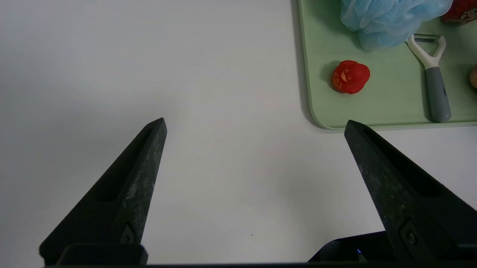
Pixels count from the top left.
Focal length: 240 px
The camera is 29 cm above the table.
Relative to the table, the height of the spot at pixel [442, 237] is 24 cm.
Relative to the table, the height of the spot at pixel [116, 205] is 21 cm.
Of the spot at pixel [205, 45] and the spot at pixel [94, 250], the spot at pixel [94, 250] is higher.
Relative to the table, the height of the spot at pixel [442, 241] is 24 cm.
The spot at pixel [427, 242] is 23 cm above the table.
